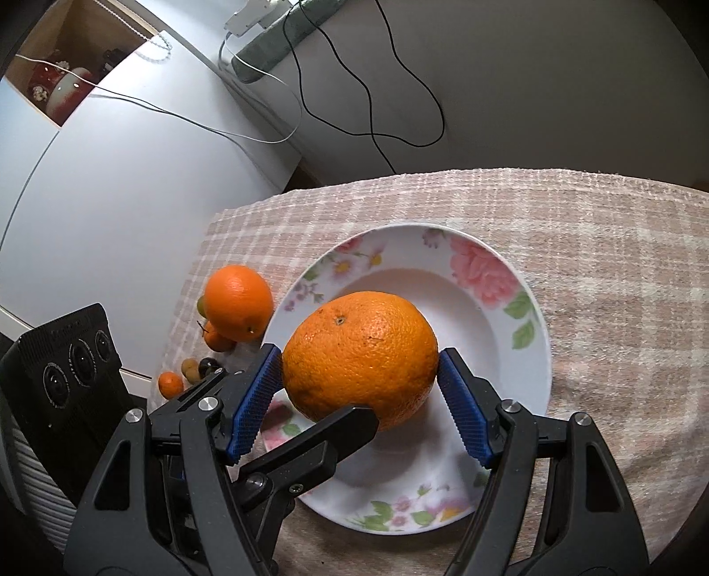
distant one of the spot at pixel (482, 92), the spot at pixel (382, 137): the spot at pixel (382, 137)
closer to viewer the spot at pixel (247, 311) vs the spot at pixel (148, 228): the spot at pixel (247, 311)
the spot at pixel (553, 95) depth: 0.27m
the spot at pixel (548, 98) camera range: 0.28m
measured depth of the spot at pixel (429, 139): 0.48m
distance from the spot at pixel (382, 137) to the spot at pixel (247, 311): 0.45m
